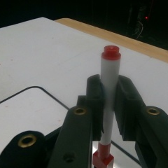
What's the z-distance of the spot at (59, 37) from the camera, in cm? I'd estimate 39.8 cm.
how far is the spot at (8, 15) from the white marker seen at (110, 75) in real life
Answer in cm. Close to 96.8 cm.
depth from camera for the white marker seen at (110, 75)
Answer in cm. The depth is 8.6 cm.
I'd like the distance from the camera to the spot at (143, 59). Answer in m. The camera is 0.310 m from the spot at (143, 59).
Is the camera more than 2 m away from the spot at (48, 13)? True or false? False
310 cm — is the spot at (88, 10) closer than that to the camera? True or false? True
